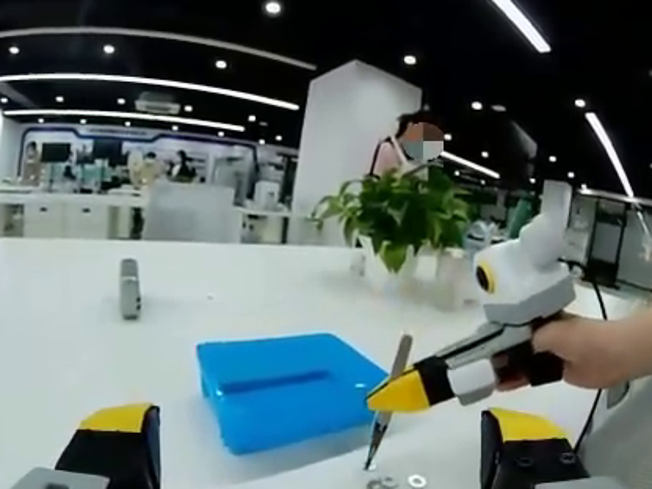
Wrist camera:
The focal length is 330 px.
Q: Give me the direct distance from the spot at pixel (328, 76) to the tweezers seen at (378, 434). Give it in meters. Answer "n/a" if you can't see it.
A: 3.937
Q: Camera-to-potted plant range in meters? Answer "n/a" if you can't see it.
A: 0.742
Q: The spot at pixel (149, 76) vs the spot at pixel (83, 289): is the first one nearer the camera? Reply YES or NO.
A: NO.
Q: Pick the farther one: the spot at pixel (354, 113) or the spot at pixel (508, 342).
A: spot at pixel (354, 113)
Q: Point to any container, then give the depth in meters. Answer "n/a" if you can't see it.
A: (276, 391), 0.337 m
